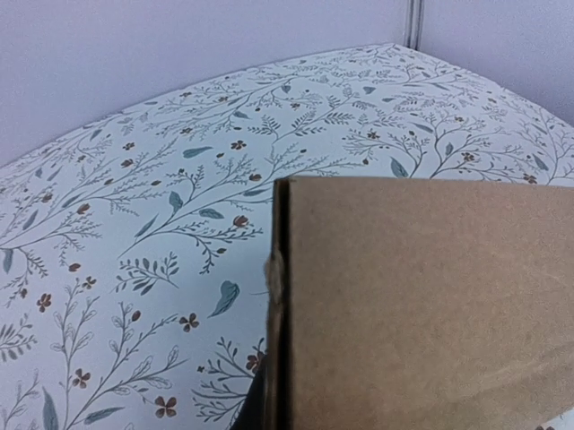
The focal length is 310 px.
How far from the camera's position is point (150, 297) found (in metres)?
0.187

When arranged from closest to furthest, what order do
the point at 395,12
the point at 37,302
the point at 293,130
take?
the point at 37,302 → the point at 293,130 → the point at 395,12

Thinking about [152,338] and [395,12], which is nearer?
[152,338]

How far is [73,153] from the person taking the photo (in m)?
0.341

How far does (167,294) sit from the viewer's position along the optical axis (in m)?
0.188

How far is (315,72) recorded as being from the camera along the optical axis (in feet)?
1.513

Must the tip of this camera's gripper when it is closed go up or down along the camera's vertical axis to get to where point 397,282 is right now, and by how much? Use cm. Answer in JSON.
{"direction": "up", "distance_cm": 4.1}

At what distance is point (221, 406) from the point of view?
0.206ft

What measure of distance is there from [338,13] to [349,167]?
1.413 ft

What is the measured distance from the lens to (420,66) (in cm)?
49.0

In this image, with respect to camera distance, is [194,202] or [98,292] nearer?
[98,292]

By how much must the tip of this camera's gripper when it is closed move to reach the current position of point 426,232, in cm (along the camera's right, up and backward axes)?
(2.6, 4.9, 3.9)

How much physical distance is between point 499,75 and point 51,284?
76.9 centimetres

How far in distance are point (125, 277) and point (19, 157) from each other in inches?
14.99

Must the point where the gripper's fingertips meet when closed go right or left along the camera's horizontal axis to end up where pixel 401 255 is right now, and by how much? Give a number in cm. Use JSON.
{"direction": "right", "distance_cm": 2.0}

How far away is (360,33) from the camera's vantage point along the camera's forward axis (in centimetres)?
56.8

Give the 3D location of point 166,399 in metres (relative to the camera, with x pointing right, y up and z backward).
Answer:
(-0.065, -0.104, -0.138)

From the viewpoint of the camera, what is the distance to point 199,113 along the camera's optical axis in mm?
377

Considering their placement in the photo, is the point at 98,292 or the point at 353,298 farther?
the point at 98,292

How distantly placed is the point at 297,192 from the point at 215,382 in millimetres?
135

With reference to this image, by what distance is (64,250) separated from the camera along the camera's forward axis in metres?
0.219

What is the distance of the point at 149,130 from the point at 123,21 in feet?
0.619

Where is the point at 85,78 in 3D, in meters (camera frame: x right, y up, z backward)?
(-0.303, 0.202, -0.369)

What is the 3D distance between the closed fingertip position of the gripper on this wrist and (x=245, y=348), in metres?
0.076

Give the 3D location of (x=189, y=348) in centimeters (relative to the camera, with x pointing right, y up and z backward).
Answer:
(-5.5, -8.0, -16.1)

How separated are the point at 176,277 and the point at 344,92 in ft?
1.074

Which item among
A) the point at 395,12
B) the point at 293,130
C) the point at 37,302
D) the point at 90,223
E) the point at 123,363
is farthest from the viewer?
the point at 395,12
